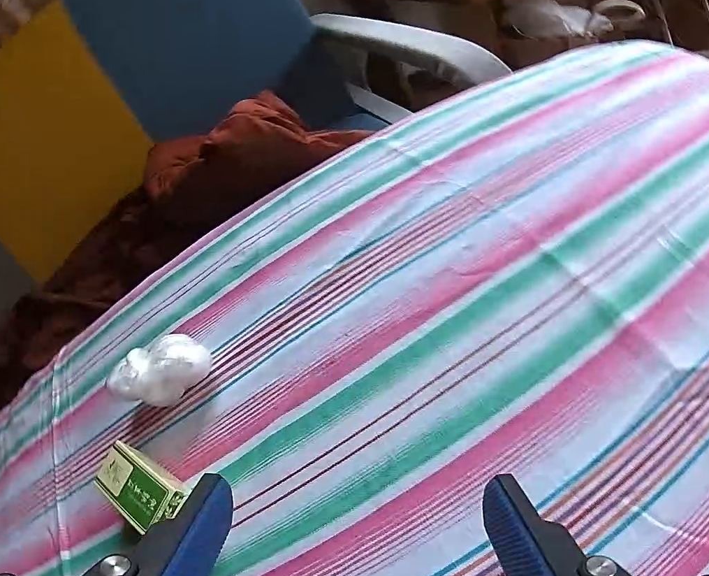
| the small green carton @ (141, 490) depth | 0.18 m. |
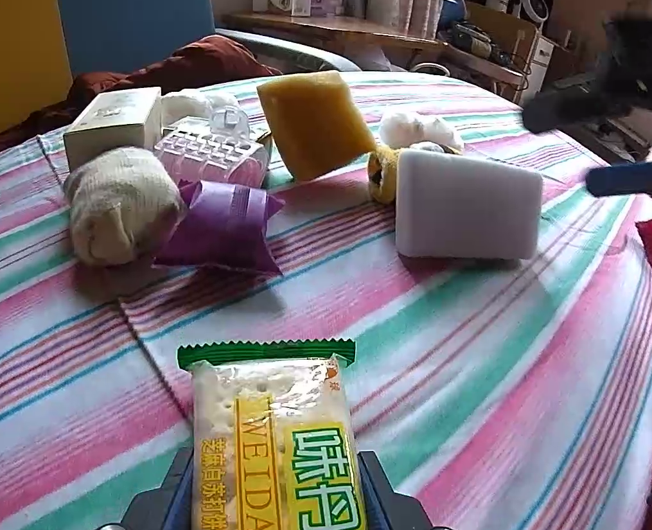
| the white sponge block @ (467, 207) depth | 0.21 m. |
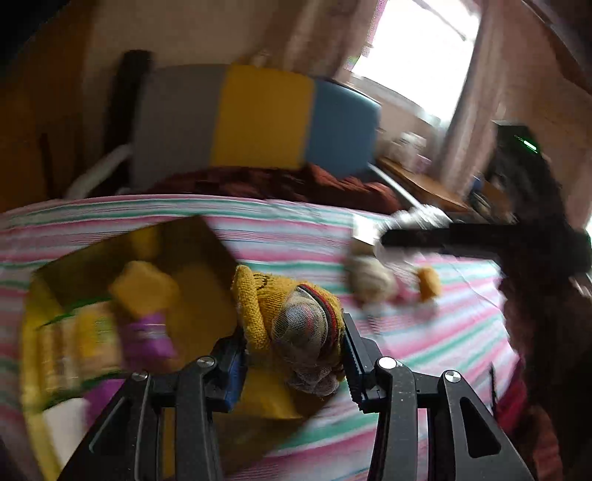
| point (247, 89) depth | 0.72 m. |
